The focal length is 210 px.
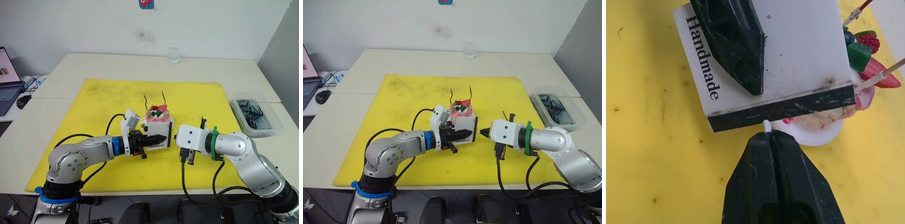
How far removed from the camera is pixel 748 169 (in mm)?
69

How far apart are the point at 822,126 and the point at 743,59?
0.124 m

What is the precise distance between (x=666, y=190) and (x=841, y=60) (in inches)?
5.31

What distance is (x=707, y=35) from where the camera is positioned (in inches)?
4.17

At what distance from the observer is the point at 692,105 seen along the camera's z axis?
0.554ft

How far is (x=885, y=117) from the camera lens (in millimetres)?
311

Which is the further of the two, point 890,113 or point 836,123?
point 890,113

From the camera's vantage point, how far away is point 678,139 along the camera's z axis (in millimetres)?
155

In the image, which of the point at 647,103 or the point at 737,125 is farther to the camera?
the point at 647,103

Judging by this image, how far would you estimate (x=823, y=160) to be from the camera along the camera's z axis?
8.69 inches

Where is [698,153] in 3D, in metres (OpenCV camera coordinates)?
(-0.044, 0.032, 0.158)

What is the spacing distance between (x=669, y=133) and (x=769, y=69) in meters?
0.091

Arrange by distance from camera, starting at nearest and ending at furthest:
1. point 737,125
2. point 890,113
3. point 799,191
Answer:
point 799,191 < point 737,125 < point 890,113

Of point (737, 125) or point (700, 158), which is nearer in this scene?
point (737, 125)

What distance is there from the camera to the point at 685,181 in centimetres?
14.7

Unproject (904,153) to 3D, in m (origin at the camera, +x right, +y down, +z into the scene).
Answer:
(0.217, 0.061, 0.303)

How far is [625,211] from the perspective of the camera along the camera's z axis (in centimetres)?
12.5

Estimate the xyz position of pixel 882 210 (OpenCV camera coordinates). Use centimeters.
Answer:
(14.7, 11.4, 23.7)

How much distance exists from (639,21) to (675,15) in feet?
0.259

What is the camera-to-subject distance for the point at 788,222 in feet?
0.202

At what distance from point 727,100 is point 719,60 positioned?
0.079 ft

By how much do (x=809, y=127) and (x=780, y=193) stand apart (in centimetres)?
13.9

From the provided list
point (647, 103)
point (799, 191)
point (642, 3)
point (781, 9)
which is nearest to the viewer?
point (799, 191)
